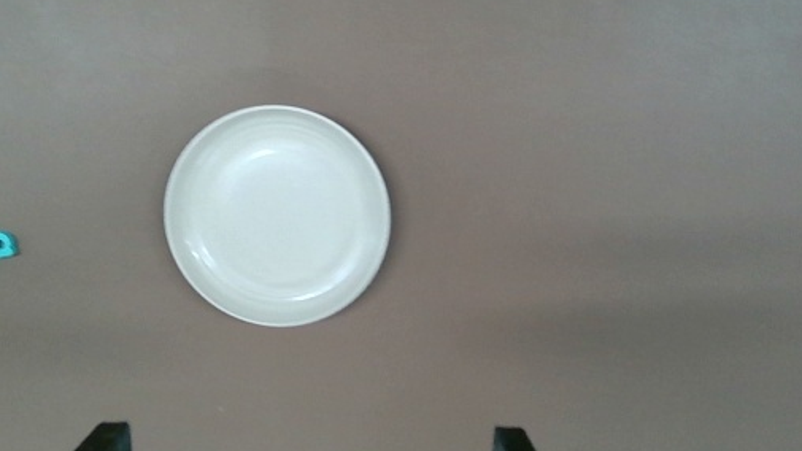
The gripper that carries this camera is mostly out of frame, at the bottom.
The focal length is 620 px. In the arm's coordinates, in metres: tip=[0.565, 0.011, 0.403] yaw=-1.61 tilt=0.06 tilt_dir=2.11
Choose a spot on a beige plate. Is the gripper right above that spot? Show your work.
Beige plate: pixel (277, 215)
Where the gripper would land: (362, 219)
Offset right in the image ≈ -0.077 m
Offset up in the image ≈ 0.003 m
Image right, in the arm's axes = (cos(yaw), sin(yaw)) = (cos(-1.61), sin(-1.61)) = (-0.039, -0.999)
Image up, in the arm's axes = (-sin(yaw), cos(yaw)) = (0.999, -0.039)
Move = offset right × image right + offset up × image up = -0.077 × (-0.039, -0.999) + 0.003 × (0.999, -0.039) = (0.006, 0.077) m
Goal = tip + move = (0.565, 0.011) + (0.006, 0.077) = (0.571, 0.088) m
Length of the move = √(0.006² + 0.077²) = 0.077 m
Lined up (within 0.02 m)? 0.077 ≥ 0.02, so no
